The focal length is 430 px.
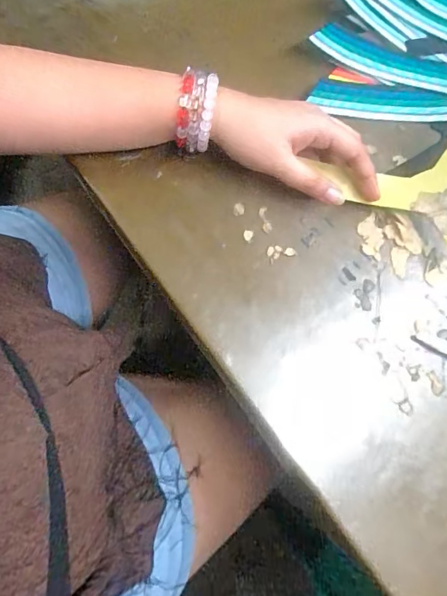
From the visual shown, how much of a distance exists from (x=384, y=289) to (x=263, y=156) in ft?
0.437

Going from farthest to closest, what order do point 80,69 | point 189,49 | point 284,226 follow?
point 189,49
point 284,226
point 80,69

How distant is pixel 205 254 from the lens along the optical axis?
0.327 m

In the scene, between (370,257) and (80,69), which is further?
(370,257)

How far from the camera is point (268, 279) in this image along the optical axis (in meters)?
0.330

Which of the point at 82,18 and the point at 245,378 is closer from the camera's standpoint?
the point at 245,378

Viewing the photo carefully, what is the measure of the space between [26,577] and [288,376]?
18.7 cm

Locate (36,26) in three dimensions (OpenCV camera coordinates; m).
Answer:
(-0.185, -0.267, 0.359)

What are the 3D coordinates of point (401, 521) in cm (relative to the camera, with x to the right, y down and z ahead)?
(10.2, 12.2, 31.4)

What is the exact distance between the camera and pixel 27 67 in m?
0.268

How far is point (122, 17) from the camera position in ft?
1.193

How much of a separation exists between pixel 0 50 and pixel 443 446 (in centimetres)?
40.4

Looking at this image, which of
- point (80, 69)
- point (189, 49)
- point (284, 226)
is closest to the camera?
point (80, 69)

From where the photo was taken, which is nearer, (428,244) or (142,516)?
(428,244)

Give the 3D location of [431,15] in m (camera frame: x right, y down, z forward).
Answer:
(0.197, -0.268, 0.379)

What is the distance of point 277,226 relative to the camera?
1.115 feet

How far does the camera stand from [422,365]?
33.7cm

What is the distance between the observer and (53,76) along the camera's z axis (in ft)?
0.897

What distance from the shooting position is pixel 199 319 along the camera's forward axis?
31.8cm

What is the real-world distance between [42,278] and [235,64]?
0.950 feet

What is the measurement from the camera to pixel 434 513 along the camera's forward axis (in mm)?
319

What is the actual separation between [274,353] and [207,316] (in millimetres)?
51

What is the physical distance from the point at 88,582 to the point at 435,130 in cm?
44.5
